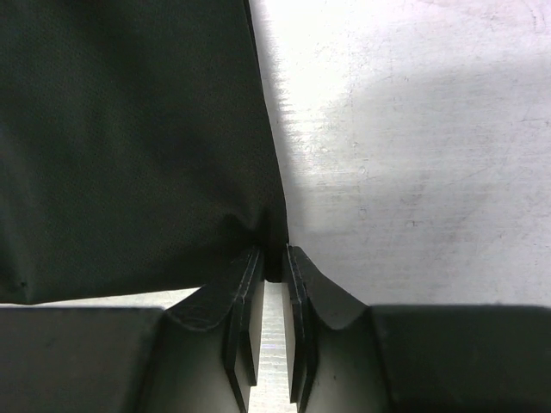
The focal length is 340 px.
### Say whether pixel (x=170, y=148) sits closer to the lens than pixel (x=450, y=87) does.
No.

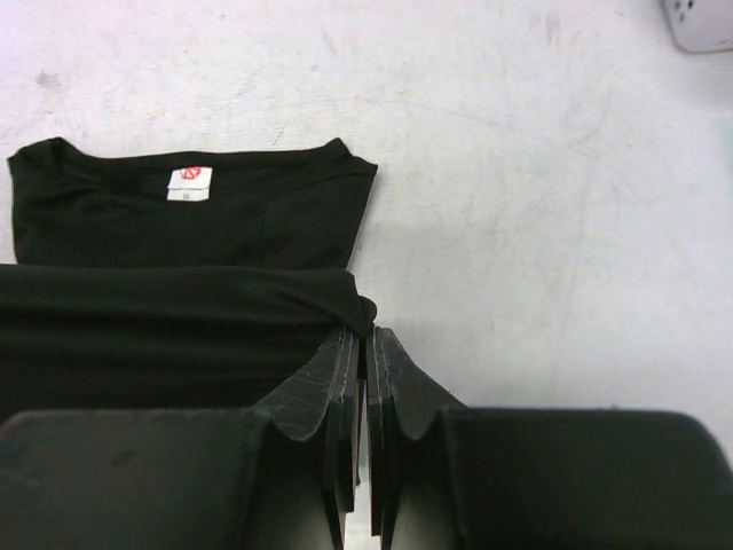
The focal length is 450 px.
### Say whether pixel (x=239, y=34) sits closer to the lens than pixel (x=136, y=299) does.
No.

